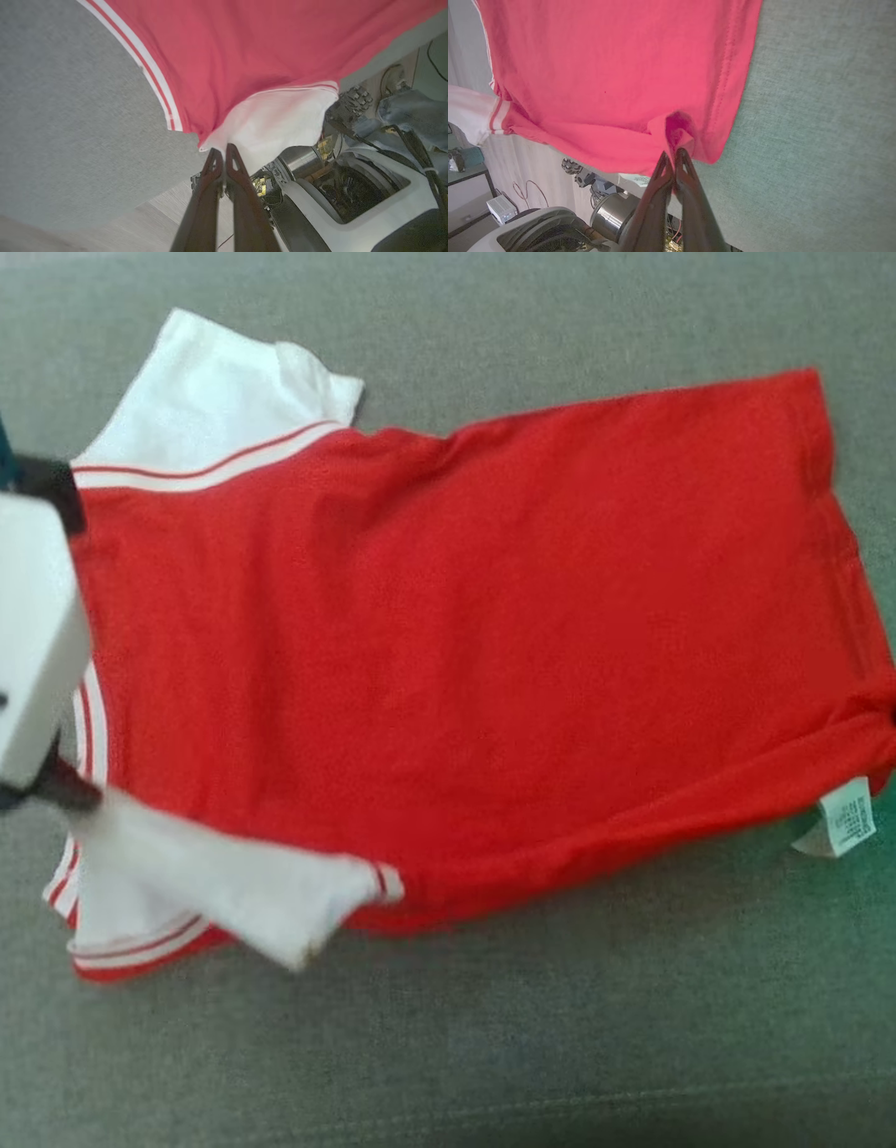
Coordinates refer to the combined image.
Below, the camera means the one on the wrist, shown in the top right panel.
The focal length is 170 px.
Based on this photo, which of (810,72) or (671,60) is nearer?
(810,72)

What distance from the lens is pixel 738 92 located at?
0.124 metres

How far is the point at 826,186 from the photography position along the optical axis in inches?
4.71

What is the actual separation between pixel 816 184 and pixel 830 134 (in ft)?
0.130

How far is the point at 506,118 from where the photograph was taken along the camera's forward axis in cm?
23.5

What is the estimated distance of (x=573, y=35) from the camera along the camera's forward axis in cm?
16.9

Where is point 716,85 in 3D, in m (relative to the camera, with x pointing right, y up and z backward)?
(0.033, 0.040, -0.127)

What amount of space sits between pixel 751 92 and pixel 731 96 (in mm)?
14

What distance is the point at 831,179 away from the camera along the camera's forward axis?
4.58 inches

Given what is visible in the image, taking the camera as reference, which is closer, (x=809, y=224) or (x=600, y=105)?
(x=809, y=224)

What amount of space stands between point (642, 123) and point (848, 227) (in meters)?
0.189

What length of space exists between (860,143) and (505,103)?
0.389 meters

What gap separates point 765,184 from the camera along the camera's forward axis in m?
0.141

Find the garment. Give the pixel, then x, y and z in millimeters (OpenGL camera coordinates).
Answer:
(605, 69), at (-65, 68, -166)

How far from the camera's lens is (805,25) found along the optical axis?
0.095m

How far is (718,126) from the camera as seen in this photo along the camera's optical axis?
13.8 cm

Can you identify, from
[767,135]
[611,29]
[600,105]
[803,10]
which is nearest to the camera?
[803,10]

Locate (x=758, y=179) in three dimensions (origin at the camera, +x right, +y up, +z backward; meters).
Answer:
(0.072, -0.034, -0.142)
